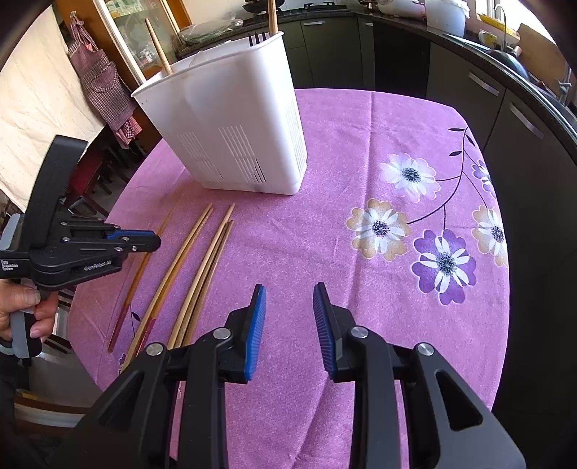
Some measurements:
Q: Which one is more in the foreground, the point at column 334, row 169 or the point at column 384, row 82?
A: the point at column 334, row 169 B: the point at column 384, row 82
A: A
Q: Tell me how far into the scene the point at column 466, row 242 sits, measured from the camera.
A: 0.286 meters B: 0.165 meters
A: B
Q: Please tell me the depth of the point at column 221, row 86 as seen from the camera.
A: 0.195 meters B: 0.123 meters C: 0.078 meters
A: B
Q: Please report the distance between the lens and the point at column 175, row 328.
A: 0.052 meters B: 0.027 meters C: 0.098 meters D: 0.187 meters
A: D
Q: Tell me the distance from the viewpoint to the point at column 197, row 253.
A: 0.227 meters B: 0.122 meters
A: A
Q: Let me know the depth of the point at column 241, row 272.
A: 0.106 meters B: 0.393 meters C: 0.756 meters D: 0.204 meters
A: D
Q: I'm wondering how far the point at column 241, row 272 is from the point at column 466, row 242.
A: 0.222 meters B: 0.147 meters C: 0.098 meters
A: A
